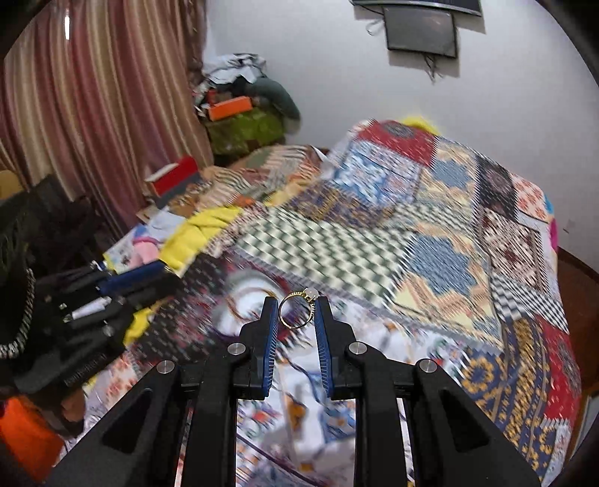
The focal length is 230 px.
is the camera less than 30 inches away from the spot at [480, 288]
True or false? True.
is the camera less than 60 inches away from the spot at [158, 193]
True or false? True.
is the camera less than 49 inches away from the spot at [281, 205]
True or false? True.
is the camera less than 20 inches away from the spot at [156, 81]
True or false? False.
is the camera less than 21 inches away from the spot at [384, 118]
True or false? False.
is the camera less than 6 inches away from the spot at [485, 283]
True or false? False.
